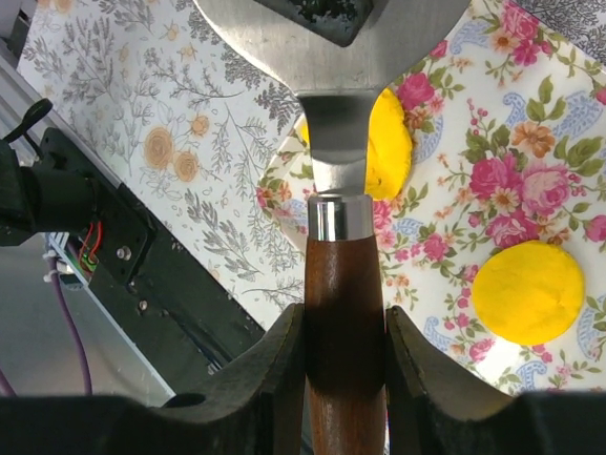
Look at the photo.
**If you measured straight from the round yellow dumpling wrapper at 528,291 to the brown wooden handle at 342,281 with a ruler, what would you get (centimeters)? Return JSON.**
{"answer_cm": 18.5}

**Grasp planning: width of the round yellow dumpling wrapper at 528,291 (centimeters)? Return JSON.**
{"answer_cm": 6.6}

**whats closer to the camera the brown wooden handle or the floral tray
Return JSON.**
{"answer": "brown wooden handle"}

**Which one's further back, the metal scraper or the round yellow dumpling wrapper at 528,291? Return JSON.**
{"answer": "round yellow dumpling wrapper"}

